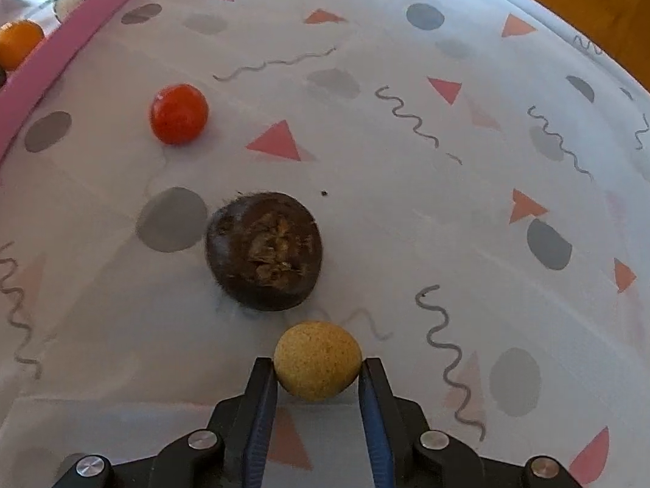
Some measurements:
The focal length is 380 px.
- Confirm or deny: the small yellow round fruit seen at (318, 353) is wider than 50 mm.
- No.
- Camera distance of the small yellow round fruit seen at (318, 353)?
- 10.6 cm.
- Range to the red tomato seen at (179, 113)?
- 14.8 cm.
